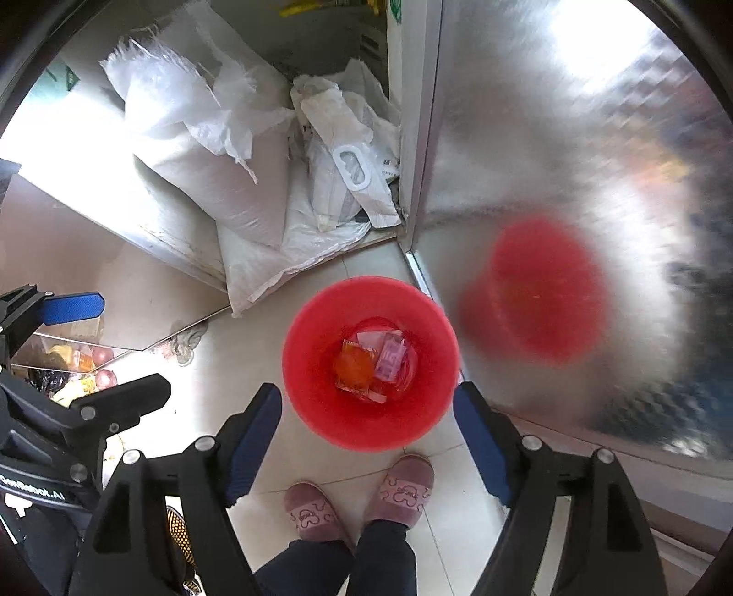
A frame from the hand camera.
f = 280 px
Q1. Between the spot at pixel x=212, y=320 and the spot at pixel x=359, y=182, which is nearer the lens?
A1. The spot at pixel x=359, y=182.

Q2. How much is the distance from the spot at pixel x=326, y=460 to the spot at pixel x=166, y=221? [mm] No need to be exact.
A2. Around 545 mm.

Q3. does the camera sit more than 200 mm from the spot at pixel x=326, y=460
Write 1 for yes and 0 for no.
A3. 1

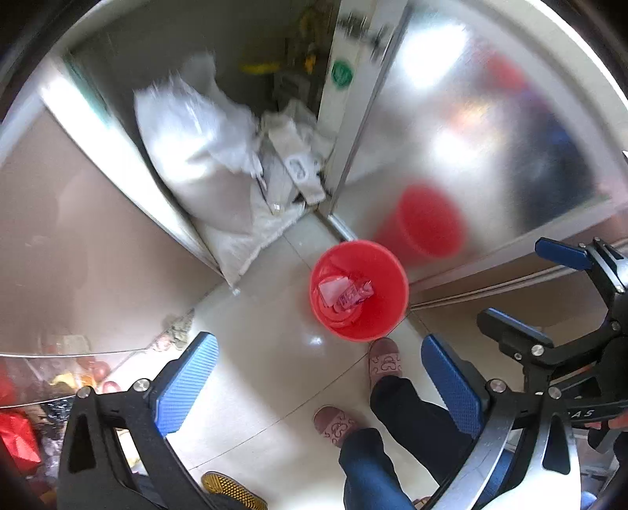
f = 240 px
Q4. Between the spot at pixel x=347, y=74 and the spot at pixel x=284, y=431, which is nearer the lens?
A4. The spot at pixel x=347, y=74.

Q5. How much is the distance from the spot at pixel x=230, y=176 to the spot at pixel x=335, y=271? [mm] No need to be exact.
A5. Around 392 mm.

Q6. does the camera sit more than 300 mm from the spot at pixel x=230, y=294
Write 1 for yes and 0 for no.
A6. 1

